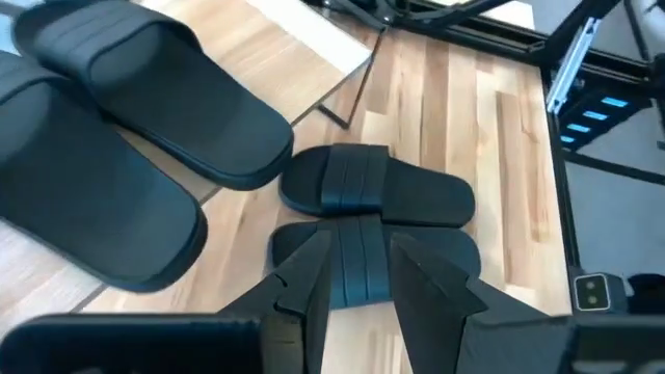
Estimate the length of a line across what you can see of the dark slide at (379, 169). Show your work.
True size ≈ 8.3 cm
Edge pixels: (376, 212), (381, 146)
Size in the image = √((381 − 376)² + (212 − 146)²) = 66 px
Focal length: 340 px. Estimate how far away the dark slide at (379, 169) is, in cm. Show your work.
Depth = focal length × true size ÷ size in the image = 340 × 8.3 ÷ 66 = 42.8 cm
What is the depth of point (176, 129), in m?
0.251
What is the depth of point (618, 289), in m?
0.448
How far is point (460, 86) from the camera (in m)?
0.568
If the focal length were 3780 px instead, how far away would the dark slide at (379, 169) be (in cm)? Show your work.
Depth = focal length × true size ÷ size in the image = 3780 × 8.3 ÷ 66 = 475.4 cm
